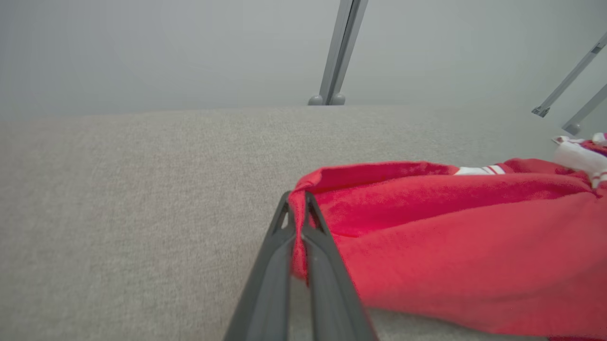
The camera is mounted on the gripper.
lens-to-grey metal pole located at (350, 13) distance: 500 mm
